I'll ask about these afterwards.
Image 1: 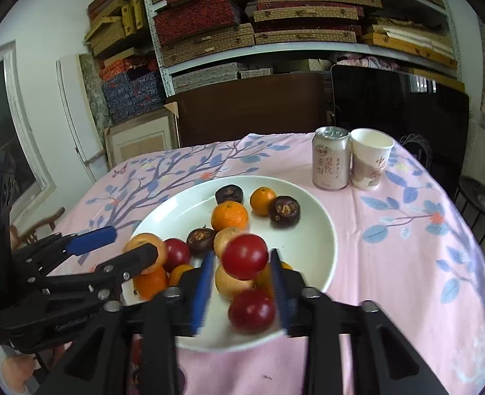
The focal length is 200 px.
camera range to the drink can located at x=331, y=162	0.281 metres
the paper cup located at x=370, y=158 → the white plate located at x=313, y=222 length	0.136 metres
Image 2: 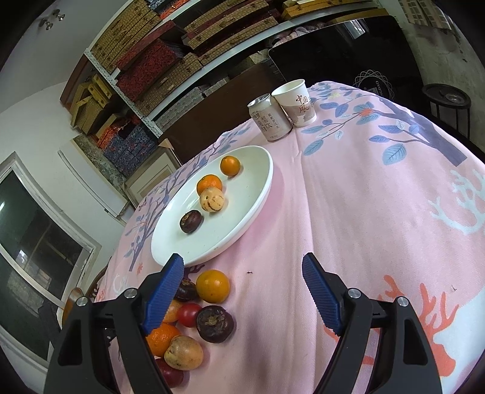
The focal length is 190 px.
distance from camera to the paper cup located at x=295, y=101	0.297 metres
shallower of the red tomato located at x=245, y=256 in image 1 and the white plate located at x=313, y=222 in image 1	the red tomato
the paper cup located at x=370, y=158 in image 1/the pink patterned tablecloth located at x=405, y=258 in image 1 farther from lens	the paper cup
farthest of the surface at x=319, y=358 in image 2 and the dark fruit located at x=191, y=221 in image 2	the dark fruit located at x=191, y=221 in image 2
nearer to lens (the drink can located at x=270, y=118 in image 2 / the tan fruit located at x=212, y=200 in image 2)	the tan fruit
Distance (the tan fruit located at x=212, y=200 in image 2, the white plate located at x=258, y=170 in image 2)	0.090 metres
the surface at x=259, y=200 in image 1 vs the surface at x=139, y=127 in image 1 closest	the surface at x=259, y=200 in image 1
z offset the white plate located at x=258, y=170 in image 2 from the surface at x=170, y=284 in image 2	0.218 metres
